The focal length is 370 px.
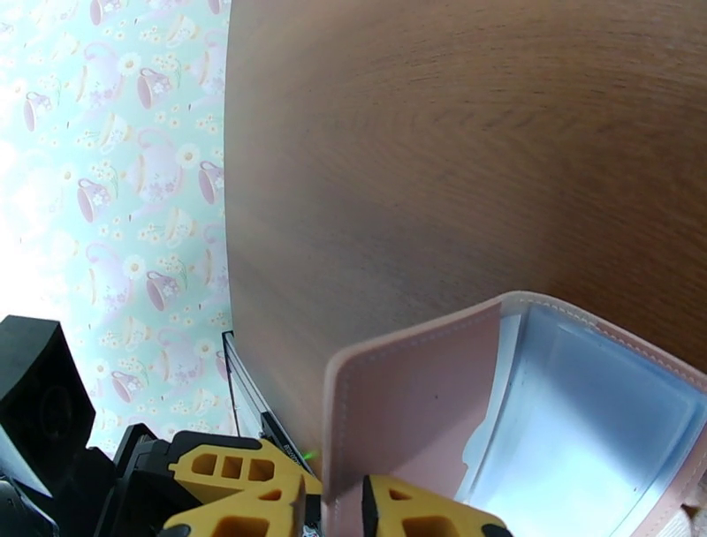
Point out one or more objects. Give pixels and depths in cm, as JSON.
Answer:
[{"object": "pink cover", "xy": [406, 397], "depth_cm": 8.8}]

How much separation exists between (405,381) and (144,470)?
0.348ft

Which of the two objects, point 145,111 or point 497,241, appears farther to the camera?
point 145,111

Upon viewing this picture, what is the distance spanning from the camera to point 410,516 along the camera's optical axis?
0.066 m

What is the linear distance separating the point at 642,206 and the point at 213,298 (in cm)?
60.0

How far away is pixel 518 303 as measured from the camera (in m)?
0.112

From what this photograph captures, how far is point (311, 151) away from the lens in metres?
0.237

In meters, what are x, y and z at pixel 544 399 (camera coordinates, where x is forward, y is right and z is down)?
(0.107, 0.066, 0.036)

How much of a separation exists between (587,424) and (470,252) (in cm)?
7.8

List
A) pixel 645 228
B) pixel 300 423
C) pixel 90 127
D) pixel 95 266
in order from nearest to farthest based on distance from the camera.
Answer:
pixel 645 228, pixel 300 423, pixel 90 127, pixel 95 266

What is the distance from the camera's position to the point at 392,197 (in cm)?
17.3

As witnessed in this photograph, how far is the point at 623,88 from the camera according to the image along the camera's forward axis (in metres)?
0.068

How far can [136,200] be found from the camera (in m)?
0.477

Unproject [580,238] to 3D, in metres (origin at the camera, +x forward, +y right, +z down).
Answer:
(0.096, 0.071, -0.016)

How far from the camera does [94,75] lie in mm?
366

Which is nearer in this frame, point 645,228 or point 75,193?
point 645,228

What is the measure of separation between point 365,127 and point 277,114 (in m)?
0.134

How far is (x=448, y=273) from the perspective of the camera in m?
0.151
